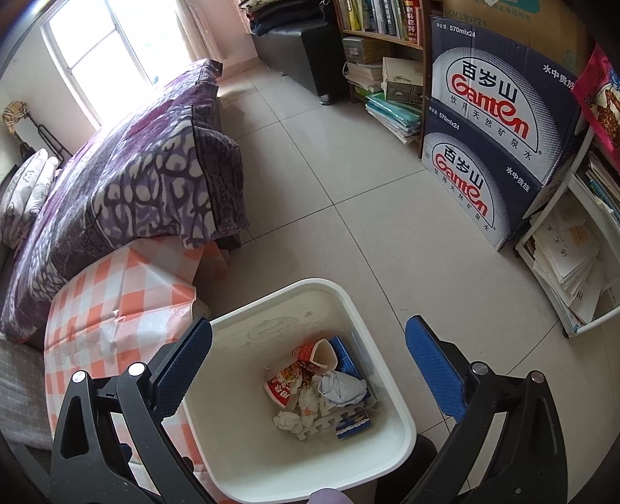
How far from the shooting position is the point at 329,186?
683 millimetres

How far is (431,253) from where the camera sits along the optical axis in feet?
1.696

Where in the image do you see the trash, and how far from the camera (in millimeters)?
(321, 388), 322 millimeters

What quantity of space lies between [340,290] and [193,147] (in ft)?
1.228

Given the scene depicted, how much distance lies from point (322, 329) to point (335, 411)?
0.178 meters

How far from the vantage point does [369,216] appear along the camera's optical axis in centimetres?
60.2

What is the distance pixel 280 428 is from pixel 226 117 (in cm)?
141.3

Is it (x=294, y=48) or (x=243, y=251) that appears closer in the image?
(x=243, y=251)

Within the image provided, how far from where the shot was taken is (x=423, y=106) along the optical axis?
1.684 ft

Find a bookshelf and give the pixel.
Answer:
[379, 47]

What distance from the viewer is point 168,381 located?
0.216 ft

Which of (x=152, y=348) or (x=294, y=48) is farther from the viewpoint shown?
(x=294, y=48)

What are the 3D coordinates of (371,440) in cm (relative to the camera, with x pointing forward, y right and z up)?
(24.0, 8.1, -25.0)

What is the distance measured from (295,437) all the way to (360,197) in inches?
23.90

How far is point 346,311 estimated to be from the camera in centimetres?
24.0

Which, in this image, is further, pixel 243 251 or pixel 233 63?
pixel 233 63

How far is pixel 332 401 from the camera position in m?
0.316

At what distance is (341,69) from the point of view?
0.777 metres

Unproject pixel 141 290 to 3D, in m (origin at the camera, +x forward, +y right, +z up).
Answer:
(0.322, -0.280, -0.062)

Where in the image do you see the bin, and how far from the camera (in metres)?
(403, 423), 0.166 metres
